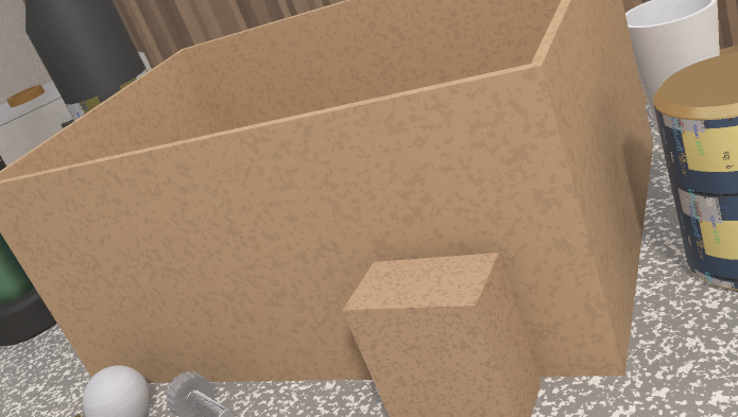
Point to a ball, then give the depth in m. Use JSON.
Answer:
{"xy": [116, 397], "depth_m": 0.479}

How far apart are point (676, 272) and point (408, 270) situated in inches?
6.72

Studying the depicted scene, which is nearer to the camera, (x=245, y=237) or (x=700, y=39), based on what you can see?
(x=245, y=237)

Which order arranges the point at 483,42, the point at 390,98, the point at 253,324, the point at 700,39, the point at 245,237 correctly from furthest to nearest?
the point at 483,42 → the point at 700,39 → the point at 253,324 → the point at 245,237 → the point at 390,98

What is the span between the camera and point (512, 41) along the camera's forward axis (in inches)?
23.15

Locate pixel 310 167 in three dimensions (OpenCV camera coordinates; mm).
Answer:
(-30, -21, 393)

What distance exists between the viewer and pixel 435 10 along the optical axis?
1.953 ft

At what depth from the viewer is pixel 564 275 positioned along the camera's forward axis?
1.229 ft

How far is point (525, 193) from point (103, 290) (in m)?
0.30

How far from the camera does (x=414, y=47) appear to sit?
61.8 centimetres

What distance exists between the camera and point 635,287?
0.45 m

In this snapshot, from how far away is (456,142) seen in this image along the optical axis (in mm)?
357

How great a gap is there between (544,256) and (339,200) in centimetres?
10.6

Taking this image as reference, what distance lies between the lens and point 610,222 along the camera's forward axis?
410mm

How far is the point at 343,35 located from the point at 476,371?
13.97 inches

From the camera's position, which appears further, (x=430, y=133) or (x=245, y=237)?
(x=245, y=237)

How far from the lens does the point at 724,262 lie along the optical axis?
1.346 ft

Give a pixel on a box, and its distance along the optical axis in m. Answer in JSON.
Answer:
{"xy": [446, 347], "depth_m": 0.363}

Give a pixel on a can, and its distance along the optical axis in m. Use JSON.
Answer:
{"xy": [732, 167], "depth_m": 0.379}

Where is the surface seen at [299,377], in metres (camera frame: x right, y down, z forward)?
(-0.043, 0.106, 0.483)
